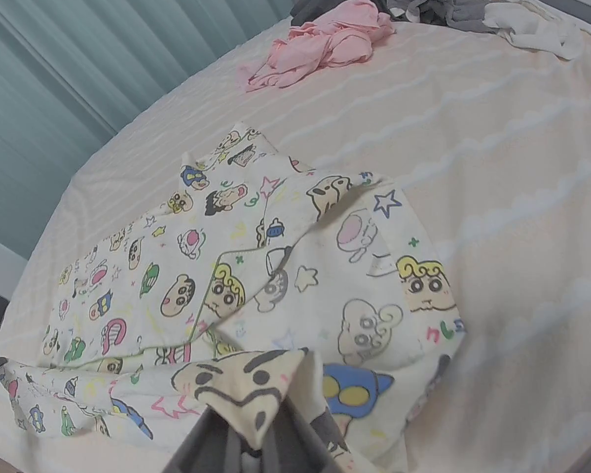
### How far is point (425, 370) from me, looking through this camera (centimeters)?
About 13 centimeters.

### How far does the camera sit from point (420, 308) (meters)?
About 0.16 meters.

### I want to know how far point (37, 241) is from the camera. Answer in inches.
About 59 inches.

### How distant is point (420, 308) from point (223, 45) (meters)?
About 1.58 meters.

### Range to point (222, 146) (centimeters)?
About 40 centimeters.

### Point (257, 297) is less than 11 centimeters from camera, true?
No.

